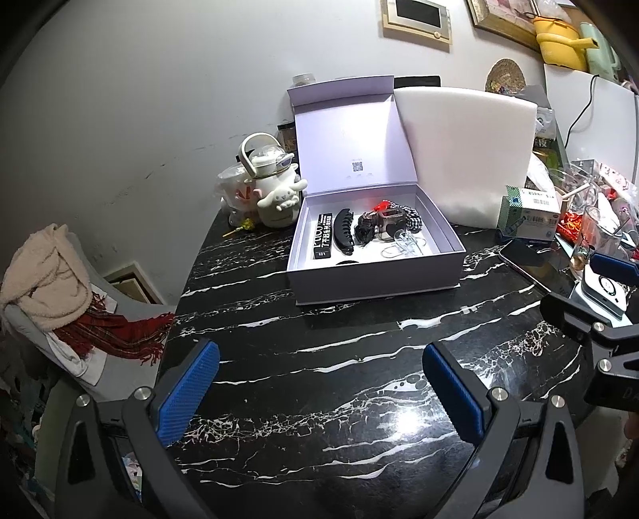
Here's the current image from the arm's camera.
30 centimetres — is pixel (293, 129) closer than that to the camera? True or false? False.
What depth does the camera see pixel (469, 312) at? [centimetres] About 25.6 centimetres from the camera.
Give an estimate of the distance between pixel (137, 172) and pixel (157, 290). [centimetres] The distance is about 50.0 centimetres.
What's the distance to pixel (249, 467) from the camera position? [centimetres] 16.9 centimetres or so.
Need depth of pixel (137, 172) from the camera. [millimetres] Close to 582 millimetres.
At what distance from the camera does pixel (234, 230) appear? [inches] I'd say 20.2 inches.
